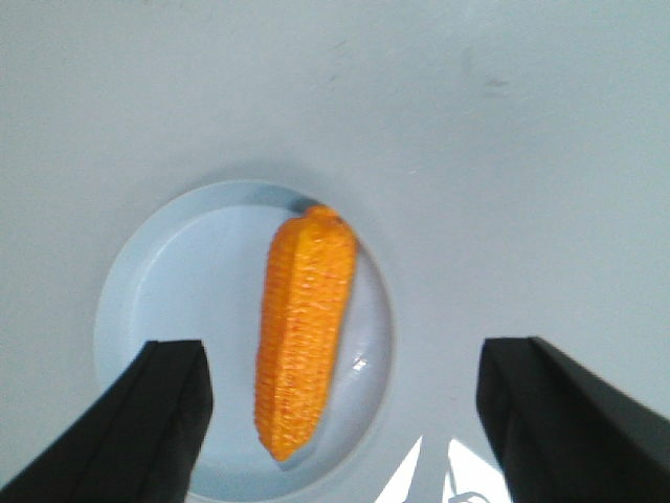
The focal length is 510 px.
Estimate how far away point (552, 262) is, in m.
0.282
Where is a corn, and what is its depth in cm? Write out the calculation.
Pixel: (312, 248)
Edge pixels: (275, 457), (321, 205)
Size in pixels = sqrt((321 - 275)**2 + (457 - 205)**2) = 256 px
Actual size ~ 13.6 cm
Depth = focal length * actual size / size in pixels = 510 * 13.6 / 256 = 27.1 cm
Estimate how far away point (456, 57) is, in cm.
29.2
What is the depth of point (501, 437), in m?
0.097
